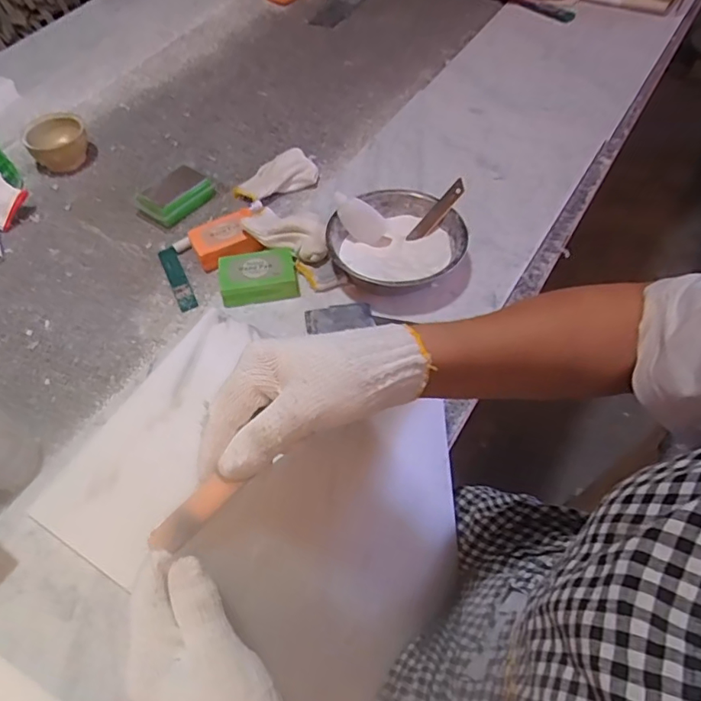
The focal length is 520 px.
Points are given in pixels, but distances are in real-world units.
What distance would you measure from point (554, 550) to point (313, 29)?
108.1cm

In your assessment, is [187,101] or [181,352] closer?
[181,352]

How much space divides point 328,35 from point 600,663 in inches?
45.85

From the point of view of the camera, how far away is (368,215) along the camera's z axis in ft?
2.163

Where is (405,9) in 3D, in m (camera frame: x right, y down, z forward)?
(0.102, -0.712, 1.171)

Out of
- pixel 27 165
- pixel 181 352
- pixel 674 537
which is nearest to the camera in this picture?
pixel 674 537

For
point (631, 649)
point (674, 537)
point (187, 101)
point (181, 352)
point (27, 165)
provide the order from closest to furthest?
point (631, 649)
point (674, 537)
point (181, 352)
point (27, 165)
point (187, 101)

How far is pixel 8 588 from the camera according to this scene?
424 mm

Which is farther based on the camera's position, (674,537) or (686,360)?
(686,360)

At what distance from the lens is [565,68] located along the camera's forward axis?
942 millimetres

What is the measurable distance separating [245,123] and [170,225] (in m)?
0.272

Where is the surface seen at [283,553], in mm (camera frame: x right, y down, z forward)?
(-49, 143, 352)

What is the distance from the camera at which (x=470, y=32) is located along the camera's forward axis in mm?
1082

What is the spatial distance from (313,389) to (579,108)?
80.6 cm

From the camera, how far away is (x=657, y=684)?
0.203m

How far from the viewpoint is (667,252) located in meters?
1.902

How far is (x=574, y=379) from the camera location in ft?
1.228

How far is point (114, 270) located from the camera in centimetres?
68.6

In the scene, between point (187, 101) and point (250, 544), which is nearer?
point (250, 544)

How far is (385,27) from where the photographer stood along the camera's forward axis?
111.8 cm

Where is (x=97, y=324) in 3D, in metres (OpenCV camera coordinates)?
(-0.326, -0.032, 0.631)

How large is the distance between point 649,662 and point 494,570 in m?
0.356

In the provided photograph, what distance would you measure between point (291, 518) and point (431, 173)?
1.996ft
